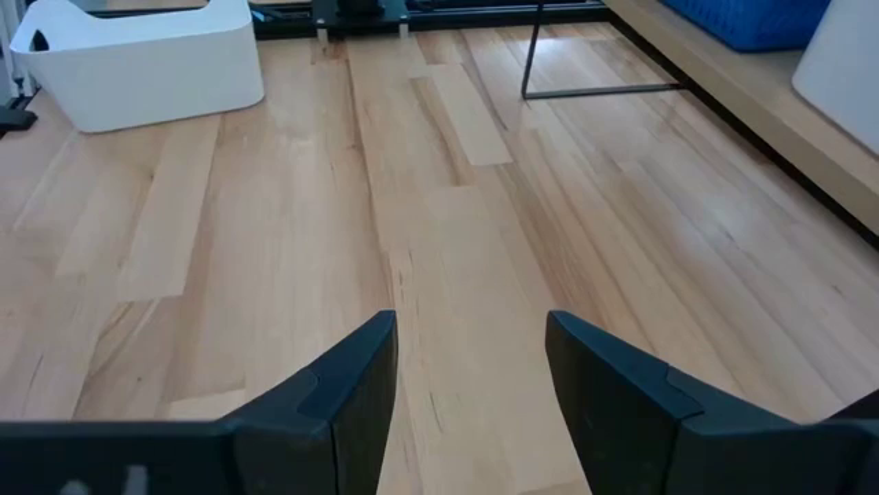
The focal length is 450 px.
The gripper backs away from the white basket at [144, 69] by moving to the right.
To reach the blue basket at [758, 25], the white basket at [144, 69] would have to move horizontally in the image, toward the right.
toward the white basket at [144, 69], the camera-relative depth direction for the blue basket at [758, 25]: farther
